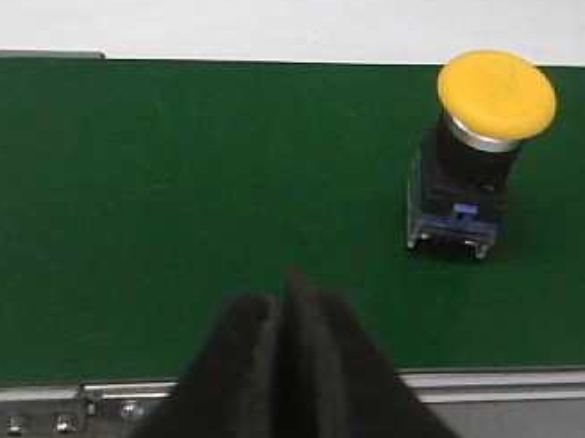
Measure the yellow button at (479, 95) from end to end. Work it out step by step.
Physical span ≈ 3.8 cm
Edges: (439, 95), (555, 95)
Span in the image = 555 − 439 = 116 px
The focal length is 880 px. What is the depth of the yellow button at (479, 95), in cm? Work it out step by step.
Distance from the camera = focal length × physical span / span in the image = 880 × 3.8 / 116 = 28.8 cm
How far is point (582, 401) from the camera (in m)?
0.32
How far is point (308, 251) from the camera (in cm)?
32.7
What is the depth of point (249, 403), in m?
0.08
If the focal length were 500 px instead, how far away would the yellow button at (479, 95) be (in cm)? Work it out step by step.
Distance from the camera = focal length × physical span / span in the image = 500 × 3.8 / 116 = 16.4 cm
